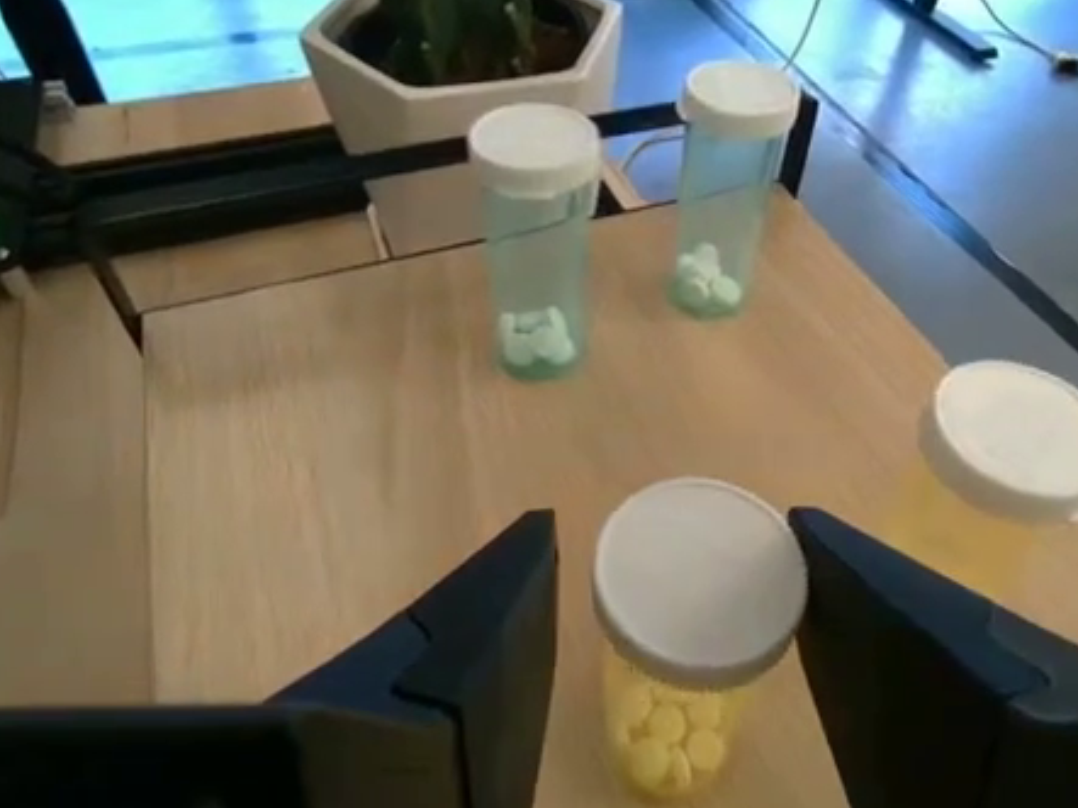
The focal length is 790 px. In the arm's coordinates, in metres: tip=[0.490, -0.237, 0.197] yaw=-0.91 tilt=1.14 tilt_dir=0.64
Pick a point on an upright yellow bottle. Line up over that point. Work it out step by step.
Upright yellow bottle: at (694, 636)
Spot straight below the gripper: (686, 539)
Offset right in the image ≈ -0.002 m
Offset up in the image ≈ -0.020 m
Image right, in the arm's axes = (cos(yaw), sin(yaw)) = (cos(-0.91), sin(-0.91)) = (0.614, -0.790)
Image up, in the arm's axes = (-sin(yaw), cos(yaw)) = (0.790, 0.614)
Move = offset right × image right + offset up × image up = -0.002 × (0.614, -0.790) + (-0.020) × (0.790, 0.614) = (-0.017, -0.011) m
Target = tip + move = (0.490, -0.237) + (-0.017, -0.011) = (0.473, -0.248) m
Length of the move = √((-0.017)² + (-0.011)²) = 0.02025 m
Lined up before moving (within 0.02 m)? 0.02025 ≥ 0.02, so no
